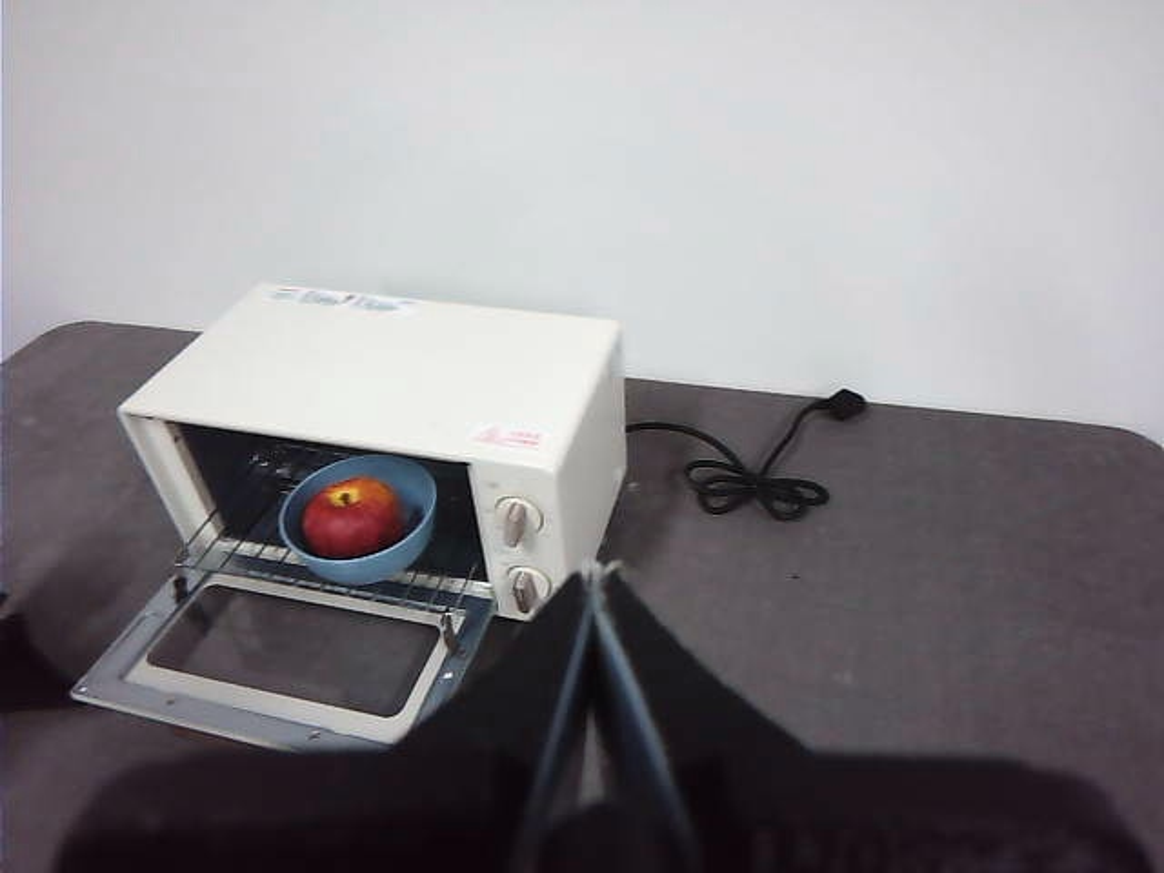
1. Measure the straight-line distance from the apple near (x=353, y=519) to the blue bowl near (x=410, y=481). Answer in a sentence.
distance from the apple near (x=353, y=519) to the blue bowl near (x=410, y=481) is roughly 53 millimeters
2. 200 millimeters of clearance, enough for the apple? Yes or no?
Yes
